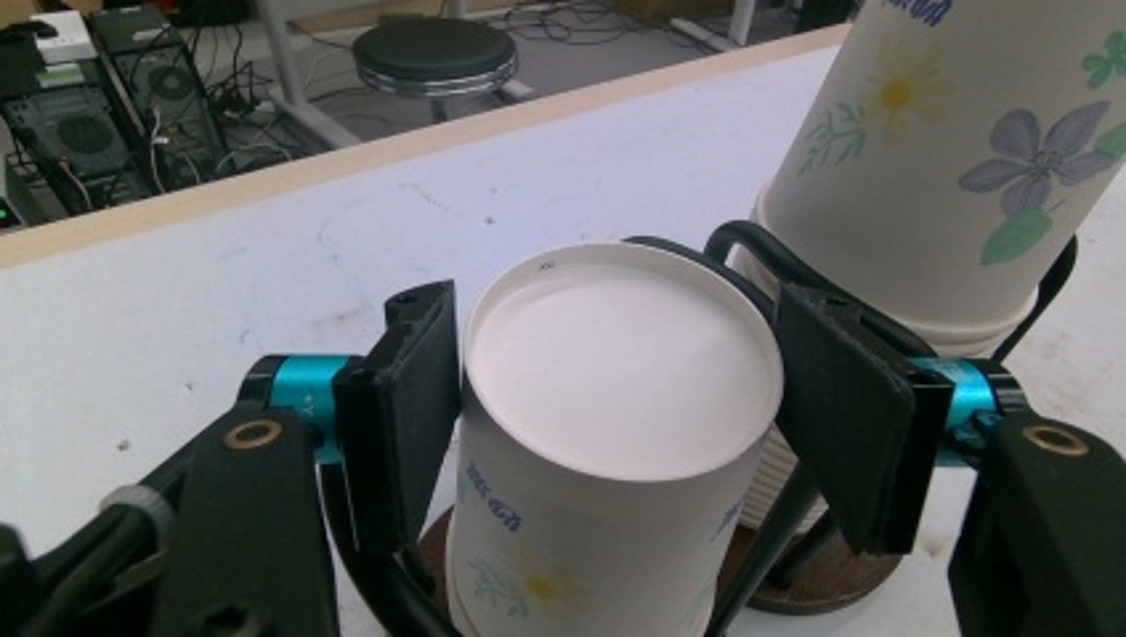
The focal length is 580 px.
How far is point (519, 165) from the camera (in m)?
0.403
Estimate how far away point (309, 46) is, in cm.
211.0
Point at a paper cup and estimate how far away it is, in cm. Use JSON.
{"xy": [622, 362], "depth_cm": 9.1}
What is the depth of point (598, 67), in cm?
213.4
